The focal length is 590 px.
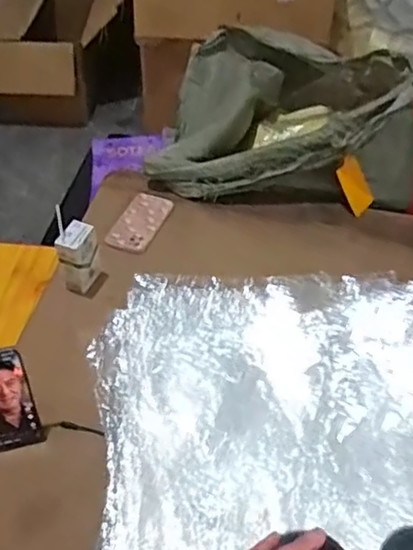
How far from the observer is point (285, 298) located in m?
0.664

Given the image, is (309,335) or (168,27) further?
(168,27)

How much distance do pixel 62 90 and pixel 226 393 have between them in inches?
88.49

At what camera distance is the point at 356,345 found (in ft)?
1.965

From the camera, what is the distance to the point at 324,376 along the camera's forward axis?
58.7cm

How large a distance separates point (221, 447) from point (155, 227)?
0.703 meters

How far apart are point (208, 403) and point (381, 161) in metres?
0.902

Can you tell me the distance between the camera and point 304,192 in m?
1.255

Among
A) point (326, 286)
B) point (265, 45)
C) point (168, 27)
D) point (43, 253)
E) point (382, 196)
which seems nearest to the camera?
point (326, 286)

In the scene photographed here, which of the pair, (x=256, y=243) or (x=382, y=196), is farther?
(x=382, y=196)

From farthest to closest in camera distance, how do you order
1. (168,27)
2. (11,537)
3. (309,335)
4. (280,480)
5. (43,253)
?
1. (168,27)
2. (43,253)
3. (11,537)
4. (309,335)
5. (280,480)

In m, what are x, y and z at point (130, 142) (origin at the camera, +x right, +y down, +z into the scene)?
(-0.213, -0.366, 1.728)

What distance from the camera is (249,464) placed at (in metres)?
0.539

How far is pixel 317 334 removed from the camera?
24.25 inches

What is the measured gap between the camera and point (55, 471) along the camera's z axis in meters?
0.859

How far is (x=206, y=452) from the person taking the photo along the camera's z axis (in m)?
0.545

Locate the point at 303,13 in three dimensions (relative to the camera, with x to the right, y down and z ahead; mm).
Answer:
(355, -945, 2307)

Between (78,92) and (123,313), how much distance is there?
6.993 ft

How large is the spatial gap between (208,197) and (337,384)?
74.6 centimetres

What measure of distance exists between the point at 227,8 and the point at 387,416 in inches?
81.42

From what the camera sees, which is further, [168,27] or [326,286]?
[168,27]

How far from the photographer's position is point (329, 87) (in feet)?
4.854

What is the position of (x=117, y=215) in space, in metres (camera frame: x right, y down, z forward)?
(-0.186, -0.120, 1.267)
